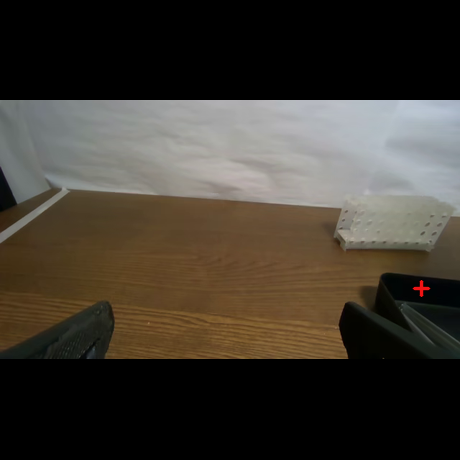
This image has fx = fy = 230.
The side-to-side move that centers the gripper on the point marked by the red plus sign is 10.3 in right.
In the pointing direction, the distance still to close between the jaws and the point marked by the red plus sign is 7.8 in.
